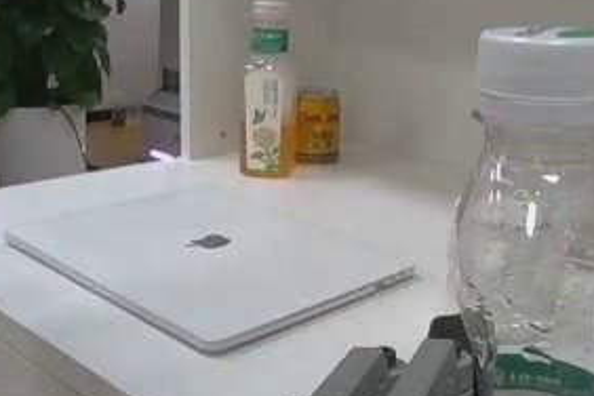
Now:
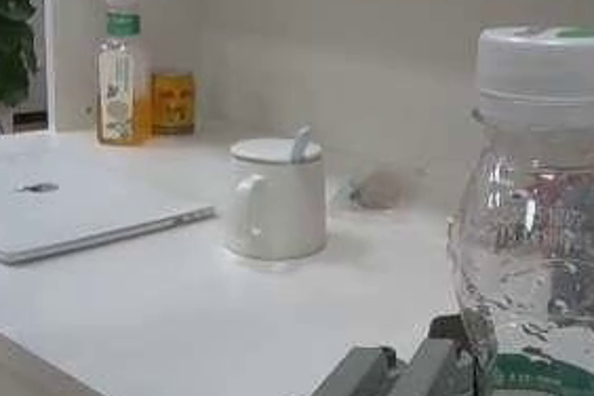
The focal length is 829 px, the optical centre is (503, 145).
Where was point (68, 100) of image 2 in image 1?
[204, 123]
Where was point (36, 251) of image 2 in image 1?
[241, 336]
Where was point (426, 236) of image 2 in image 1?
out of view
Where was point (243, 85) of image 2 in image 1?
[385, 104]
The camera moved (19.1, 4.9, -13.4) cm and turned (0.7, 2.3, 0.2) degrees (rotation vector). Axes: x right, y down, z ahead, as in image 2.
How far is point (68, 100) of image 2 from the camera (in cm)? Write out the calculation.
Same point in image 1: (204, 123)
Lens distortion: small
Without the rotation = (204, 123) rotated by (-0.7, -2.3, -0.2) degrees = (166, 134)
Shift in x = 166 - 68 = 98 px
Pixels from centre = 166 - 503 = -337 px
Depth = (focal length * move right - pixels from centre * move ahead) / shift = (829 * 19.1 - (-337) * (-13.4)) / 98 = (15833.9 - 4515.8) / 98 = 11318.1 / 98 = 115.5 cm
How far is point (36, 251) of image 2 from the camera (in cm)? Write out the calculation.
Same point in image 1: (241, 336)
Lens distortion: small
Without the rotation = (241, 336) rotated by (-0.7, -2.3, -0.2) degrees = (204, 350)
Shift in x = 204 - 36 = 168 px
Pixels from centre = 204 - 503 = -299 px
Depth = (focal length * move right - pixels from centre * move ahead) / shift = (829 * 19.1 - (-299) * (-13.4)) / 168 = (15833.9 - 4006.6) / 168 = 11827.3 / 168 = 70.4 cm
